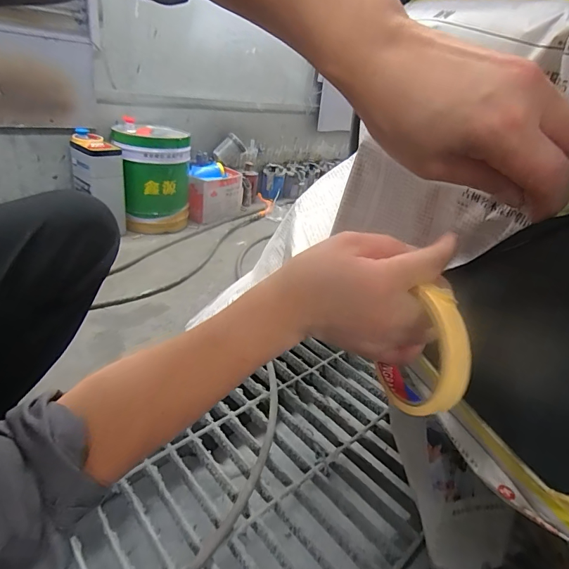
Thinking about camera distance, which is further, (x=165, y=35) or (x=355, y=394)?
(x=165, y=35)

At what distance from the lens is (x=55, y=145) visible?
138.2 centimetres

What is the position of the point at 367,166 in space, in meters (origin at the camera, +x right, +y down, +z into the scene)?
(0.077, -0.110, 0.363)

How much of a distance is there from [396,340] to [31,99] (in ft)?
4.68

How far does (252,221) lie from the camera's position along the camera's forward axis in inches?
67.77

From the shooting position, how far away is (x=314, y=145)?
7.467 ft

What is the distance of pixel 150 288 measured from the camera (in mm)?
1143

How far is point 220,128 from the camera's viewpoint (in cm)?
176.4

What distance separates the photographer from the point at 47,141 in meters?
1.36

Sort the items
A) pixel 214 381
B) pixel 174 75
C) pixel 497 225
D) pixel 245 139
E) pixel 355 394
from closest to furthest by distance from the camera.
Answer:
pixel 497 225
pixel 214 381
pixel 355 394
pixel 174 75
pixel 245 139

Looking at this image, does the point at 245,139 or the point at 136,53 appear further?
the point at 245,139

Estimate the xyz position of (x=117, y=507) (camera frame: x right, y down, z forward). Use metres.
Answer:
(-0.318, 0.426, 0.790)

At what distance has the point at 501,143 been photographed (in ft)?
0.64

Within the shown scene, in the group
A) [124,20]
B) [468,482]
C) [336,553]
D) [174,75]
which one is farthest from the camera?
[174,75]

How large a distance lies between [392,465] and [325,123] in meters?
1.87

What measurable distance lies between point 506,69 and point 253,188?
1.71 m

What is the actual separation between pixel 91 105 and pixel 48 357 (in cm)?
119.5

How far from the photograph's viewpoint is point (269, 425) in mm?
739

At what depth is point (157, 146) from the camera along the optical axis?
1.35 meters

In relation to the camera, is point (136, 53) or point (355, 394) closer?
point (355, 394)

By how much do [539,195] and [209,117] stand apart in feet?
5.62

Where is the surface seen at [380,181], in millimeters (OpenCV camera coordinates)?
(87, -93, 354)

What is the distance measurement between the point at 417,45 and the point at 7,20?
1465 millimetres
